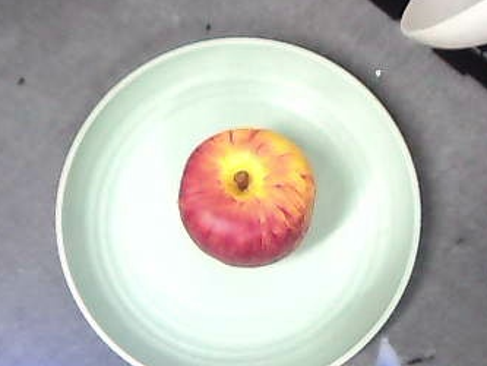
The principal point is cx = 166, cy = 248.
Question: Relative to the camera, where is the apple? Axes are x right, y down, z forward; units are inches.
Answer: (1.6, -1.3, 12.7)

